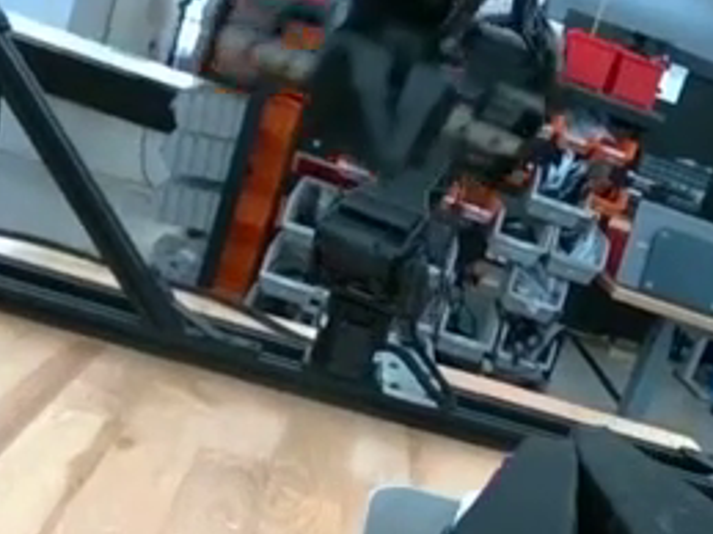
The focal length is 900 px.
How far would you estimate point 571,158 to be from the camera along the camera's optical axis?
2.22 meters

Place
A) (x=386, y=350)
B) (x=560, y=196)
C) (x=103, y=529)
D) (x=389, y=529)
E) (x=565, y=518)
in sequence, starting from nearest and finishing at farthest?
(x=565, y=518), (x=389, y=529), (x=103, y=529), (x=386, y=350), (x=560, y=196)

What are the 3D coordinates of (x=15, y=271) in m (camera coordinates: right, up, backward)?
(-0.259, -0.004, -0.728)

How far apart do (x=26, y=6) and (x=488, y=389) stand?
467.4 centimetres

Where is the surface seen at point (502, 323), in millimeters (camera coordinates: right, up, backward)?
(397, -152, -2355)

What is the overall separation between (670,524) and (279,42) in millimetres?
424

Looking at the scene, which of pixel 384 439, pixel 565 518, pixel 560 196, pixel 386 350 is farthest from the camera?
pixel 560 196

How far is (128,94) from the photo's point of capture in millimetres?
4067

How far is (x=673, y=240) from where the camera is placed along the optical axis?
2.27m

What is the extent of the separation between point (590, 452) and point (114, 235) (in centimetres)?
62.3

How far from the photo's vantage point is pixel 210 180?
277.9 centimetres

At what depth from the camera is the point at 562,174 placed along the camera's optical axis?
87.55 inches

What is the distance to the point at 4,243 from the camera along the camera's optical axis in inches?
31.75

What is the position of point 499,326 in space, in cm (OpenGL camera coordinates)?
(38.9, -15.9, -235.3)

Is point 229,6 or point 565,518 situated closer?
point 565,518

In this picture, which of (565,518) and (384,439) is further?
(384,439)

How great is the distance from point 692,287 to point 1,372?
6.665 ft

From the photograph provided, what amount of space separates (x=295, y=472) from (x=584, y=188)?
5.898 feet

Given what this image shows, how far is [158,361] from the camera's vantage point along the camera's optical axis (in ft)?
2.27

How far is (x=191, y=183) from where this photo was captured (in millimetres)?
2811

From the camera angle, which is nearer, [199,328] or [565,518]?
[565,518]

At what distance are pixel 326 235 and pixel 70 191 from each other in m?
0.18

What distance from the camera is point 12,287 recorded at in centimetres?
70.2
